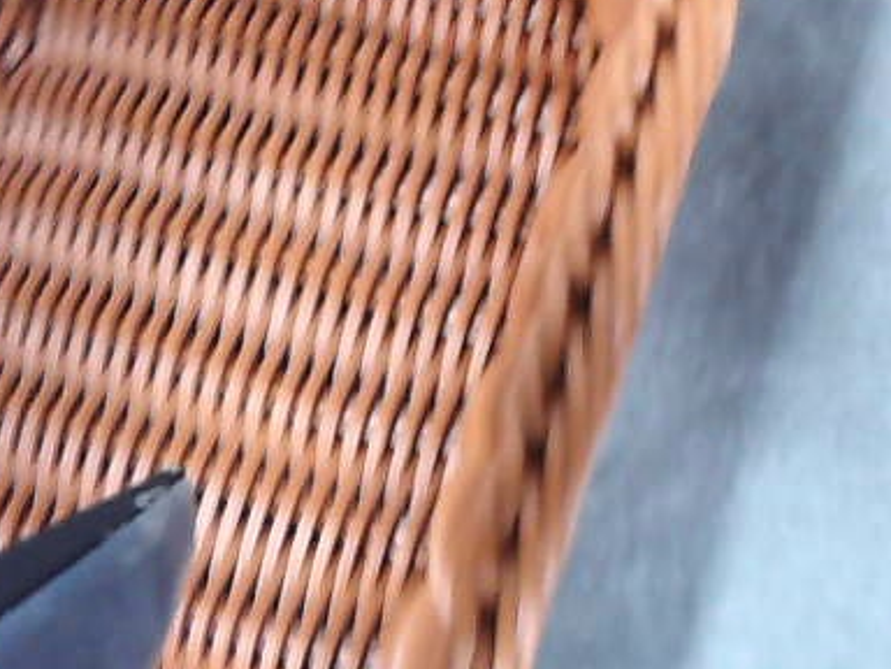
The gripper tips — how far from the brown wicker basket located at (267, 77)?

12.8 centimetres

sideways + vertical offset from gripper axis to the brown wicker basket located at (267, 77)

left by 6.4 centimetres, up by 3.6 centimetres

